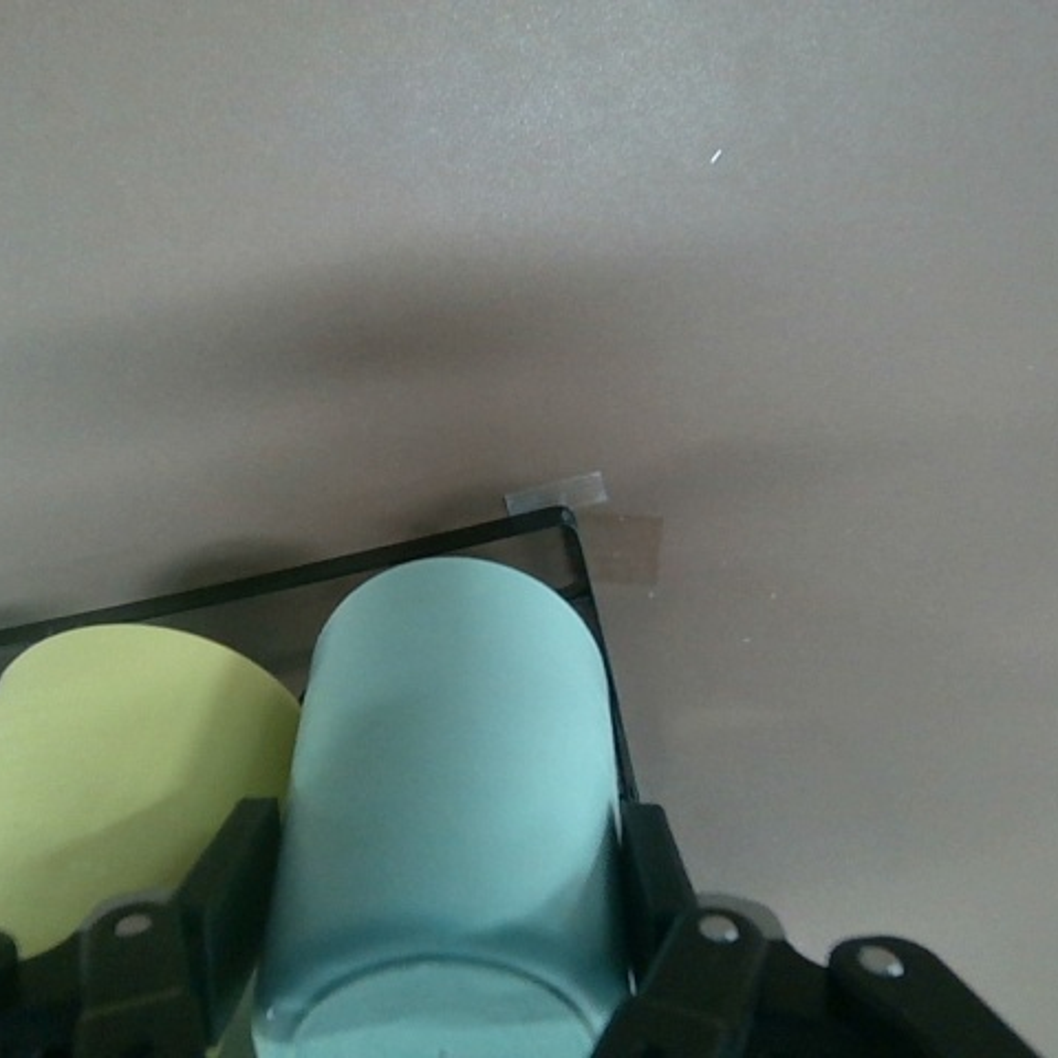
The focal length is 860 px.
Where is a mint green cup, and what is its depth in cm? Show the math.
Pixel: (444, 730)
Edges: (287, 807), (618, 807)
Size in pixels = 618 − 287 = 331 px
Actual size ≈ 5.6 cm
Depth = focal length × actual size ÷ size in pixels = 860 × 5.6 ÷ 331 = 14.5 cm
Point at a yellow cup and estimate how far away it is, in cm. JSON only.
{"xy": [91, 761], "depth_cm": 15.1}
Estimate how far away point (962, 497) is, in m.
0.264
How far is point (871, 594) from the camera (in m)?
0.276
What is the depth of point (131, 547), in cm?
26.6
